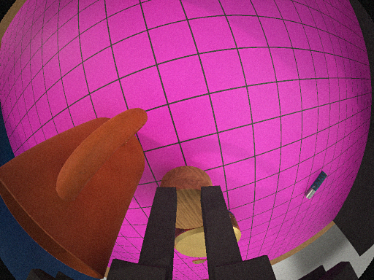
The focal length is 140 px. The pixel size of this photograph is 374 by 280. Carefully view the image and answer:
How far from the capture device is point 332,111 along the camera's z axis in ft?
0.372

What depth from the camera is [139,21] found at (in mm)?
83

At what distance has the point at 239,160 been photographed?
0.129 m

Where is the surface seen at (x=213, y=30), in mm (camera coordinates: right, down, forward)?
(22, -93, 89)

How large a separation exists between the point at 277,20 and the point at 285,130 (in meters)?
0.120

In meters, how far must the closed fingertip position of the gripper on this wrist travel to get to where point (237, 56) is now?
0.119

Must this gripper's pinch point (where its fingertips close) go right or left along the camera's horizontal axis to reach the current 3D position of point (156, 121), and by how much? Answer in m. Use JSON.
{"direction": "left", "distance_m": 0.027}

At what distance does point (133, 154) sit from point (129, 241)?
0.645 ft

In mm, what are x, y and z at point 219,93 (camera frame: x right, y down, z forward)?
(27, -39, 108)

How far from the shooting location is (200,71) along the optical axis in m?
0.102

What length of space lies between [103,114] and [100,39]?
0.073m

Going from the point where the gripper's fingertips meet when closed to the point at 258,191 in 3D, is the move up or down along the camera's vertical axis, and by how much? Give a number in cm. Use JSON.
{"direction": "down", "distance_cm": 2.5}

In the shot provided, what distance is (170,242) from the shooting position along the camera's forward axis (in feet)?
0.172

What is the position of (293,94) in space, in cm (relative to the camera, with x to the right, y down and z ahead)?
(11.1, -4.7, 10.8)

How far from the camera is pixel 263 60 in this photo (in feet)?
0.319

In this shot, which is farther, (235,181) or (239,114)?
(235,181)

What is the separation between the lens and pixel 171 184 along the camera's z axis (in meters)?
0.105

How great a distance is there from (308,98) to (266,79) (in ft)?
0.214

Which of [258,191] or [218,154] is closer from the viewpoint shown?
[218,154]

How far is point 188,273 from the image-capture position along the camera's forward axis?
0.252 m

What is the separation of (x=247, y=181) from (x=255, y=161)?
0.025 m

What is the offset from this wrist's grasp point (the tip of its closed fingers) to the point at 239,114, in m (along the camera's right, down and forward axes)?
(0.045, -0.062, 0.018)

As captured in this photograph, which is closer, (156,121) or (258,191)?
(156,121)

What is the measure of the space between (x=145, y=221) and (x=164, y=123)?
0.138 m

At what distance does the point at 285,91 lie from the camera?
0.351ft
